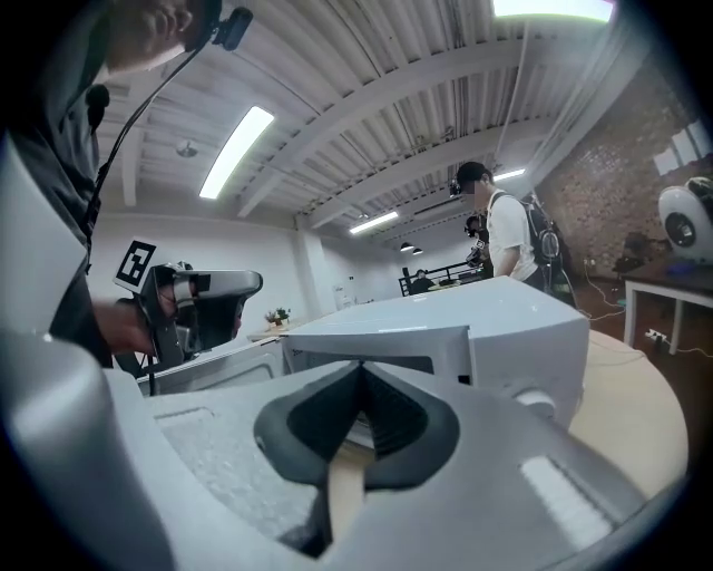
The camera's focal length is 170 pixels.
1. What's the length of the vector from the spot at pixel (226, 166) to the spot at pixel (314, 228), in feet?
They're about 8.0 feet apart.
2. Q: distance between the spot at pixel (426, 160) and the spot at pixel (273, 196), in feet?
I get 8.3 feet.
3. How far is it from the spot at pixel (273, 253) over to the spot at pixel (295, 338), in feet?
Just about 9.8 feet.
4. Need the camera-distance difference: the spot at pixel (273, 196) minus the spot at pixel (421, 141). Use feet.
Roughly 1.8 feet.
